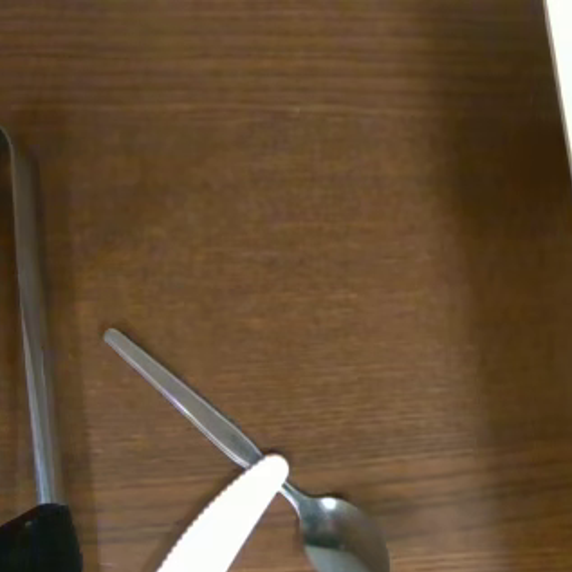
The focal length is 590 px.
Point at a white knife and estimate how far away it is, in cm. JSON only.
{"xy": [195, 567], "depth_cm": 21.8}
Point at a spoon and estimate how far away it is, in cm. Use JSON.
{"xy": [343, 540], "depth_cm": 21.3}
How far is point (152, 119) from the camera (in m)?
0.23
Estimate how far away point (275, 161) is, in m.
0.24
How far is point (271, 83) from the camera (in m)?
0.24
